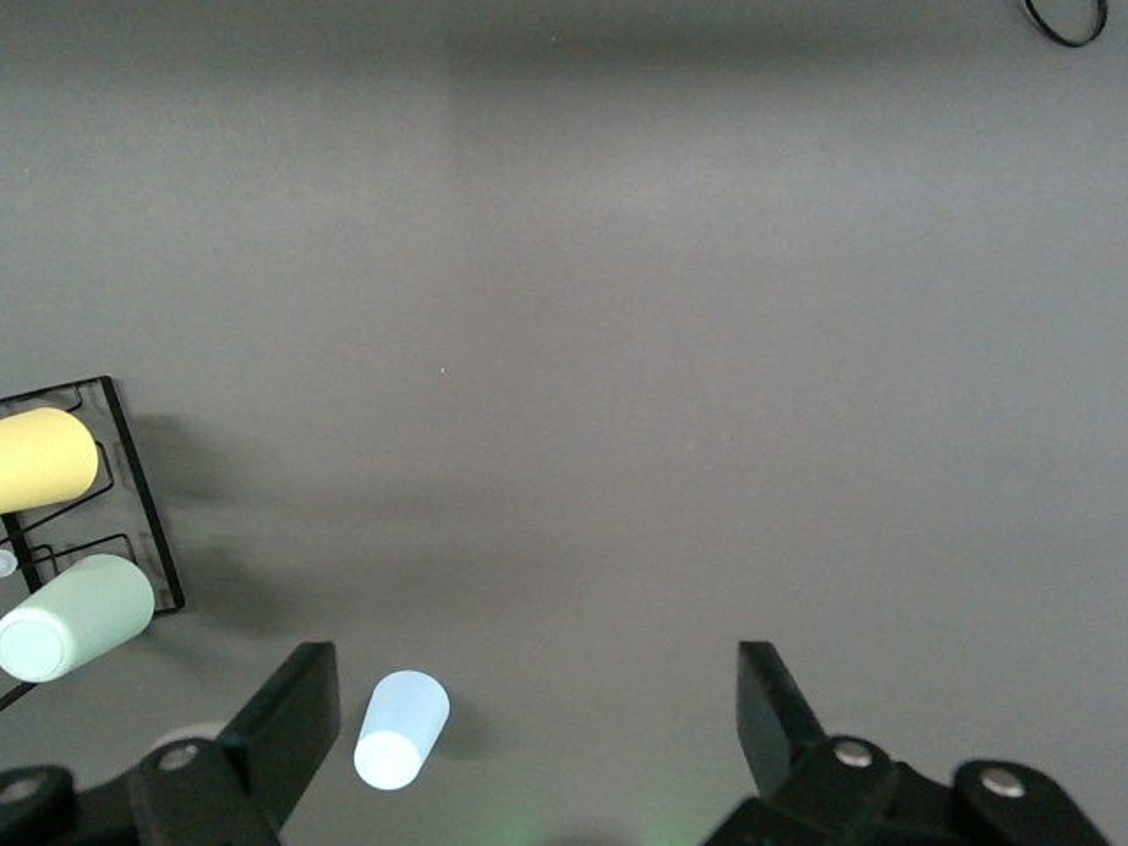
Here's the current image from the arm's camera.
- What distance separates the yellow cup from the camera in cm? Roughly is fine. Say it as you would aloud.
- Fifty centimetres
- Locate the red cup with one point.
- No red cup visible
- Where in the image can you see a pale green cup?
- (80, 617)
